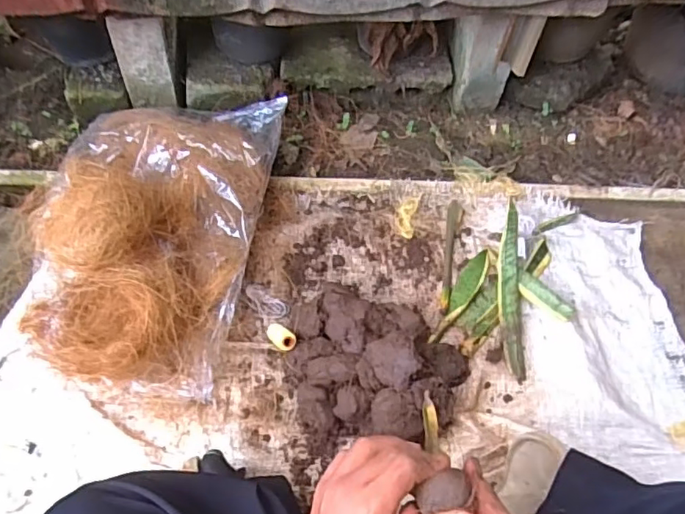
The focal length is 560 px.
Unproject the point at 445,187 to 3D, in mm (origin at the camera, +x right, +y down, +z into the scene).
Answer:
(161, -110, 893)

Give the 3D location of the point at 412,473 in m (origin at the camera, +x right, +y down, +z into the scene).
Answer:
(0.048, 0.152, 0.395)

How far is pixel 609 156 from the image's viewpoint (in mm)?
954

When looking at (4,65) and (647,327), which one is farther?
(4,65)

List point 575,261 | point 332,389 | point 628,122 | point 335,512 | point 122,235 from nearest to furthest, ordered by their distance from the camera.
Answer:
point 335,512 → point 122,235 → point 332,389 → point 575,261 → point 628,122

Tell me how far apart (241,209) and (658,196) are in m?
0.66

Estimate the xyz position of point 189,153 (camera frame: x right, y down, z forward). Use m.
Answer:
(-0.214, -0.143, 0.766)

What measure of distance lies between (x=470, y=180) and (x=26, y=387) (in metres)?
0.70

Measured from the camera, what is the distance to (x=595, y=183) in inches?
36.17

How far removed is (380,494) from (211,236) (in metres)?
0.46

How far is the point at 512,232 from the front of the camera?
828 millimetres

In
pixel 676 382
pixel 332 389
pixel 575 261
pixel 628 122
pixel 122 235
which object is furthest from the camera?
pixel 628 122

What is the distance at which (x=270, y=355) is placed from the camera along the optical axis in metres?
0.74

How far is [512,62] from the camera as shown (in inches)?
33.11

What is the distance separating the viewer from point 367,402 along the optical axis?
671mm

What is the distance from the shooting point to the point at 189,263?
0.71m

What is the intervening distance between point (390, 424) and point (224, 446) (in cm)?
20.2

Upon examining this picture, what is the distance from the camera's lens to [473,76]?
908mm

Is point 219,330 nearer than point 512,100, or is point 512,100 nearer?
point 219,330

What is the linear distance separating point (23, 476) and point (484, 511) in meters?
0.53

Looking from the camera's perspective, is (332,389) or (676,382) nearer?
(332,389)

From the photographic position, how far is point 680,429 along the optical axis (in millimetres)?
730

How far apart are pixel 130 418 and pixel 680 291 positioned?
789mm
